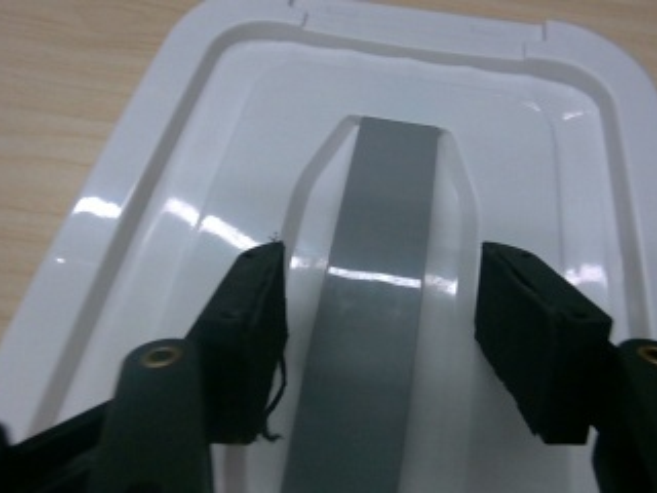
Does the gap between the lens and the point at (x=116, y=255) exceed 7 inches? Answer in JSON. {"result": false}
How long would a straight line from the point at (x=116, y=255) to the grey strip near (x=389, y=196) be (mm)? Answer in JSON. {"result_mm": 78}
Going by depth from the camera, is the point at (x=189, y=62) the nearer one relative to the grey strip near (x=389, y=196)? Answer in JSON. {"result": false}
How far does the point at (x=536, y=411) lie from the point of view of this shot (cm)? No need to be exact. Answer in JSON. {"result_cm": 7}
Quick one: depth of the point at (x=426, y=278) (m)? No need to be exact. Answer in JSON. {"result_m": 0.12}
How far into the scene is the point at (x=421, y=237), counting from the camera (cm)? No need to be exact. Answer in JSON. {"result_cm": 12}
